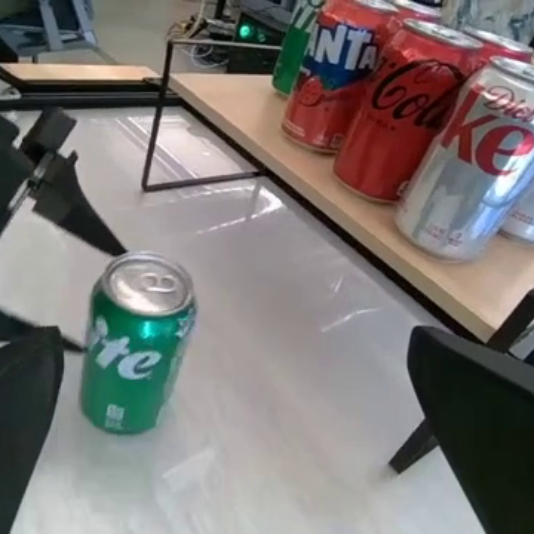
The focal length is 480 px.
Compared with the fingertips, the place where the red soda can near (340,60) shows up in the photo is higher.
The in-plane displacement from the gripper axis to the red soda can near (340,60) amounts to 4.0 inches to the right and 2.9 inches up.
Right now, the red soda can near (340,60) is 13.5 inches from the gripper tips.
